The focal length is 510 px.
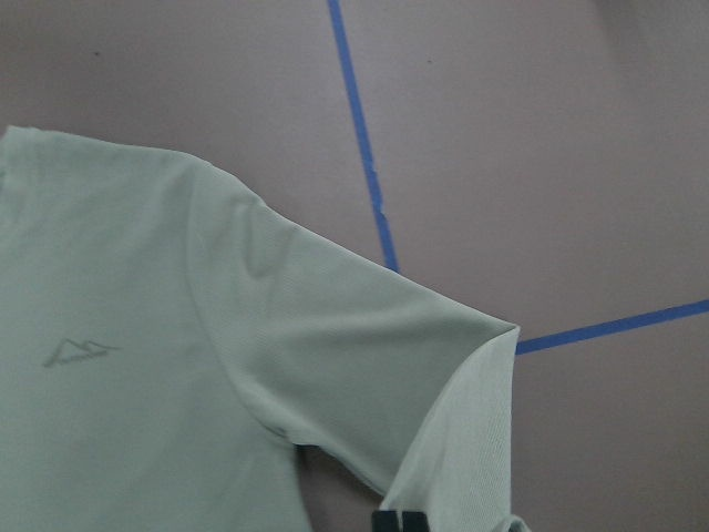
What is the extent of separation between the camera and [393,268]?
42.2 centimetres

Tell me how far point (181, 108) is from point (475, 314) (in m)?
0.305

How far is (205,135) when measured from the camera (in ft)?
1.437

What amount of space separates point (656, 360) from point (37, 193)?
52.4cm

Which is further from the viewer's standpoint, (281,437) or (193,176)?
(193,176)

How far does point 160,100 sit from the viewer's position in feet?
1.451

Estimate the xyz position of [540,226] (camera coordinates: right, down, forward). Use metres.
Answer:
(0.157, -0.032, 0.437)

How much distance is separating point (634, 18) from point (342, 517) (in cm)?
51.5

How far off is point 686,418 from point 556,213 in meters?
0.194

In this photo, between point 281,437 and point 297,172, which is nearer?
point 281,437

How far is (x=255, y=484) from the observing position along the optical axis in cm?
37.7

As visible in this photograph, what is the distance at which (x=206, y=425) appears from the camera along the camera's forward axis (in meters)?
0.379

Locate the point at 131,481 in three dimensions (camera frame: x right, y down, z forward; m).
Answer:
(-0.163, 0.158, 0.372)

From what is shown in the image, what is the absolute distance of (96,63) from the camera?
446 mm

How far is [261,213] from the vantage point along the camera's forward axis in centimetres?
42.1

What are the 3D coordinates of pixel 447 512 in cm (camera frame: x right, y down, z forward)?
(3.4, 9.4, 19.3)

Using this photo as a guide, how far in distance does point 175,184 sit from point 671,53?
1.540ft

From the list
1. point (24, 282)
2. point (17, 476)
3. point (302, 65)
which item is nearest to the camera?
point (17, 476)

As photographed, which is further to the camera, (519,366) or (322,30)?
(322,30)

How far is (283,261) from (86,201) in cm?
16.8

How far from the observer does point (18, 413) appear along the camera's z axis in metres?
0.378

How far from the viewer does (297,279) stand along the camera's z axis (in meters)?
0.416

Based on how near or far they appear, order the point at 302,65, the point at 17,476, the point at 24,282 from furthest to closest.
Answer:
the point at 302,65, the point at 24,282, the point at 17,476
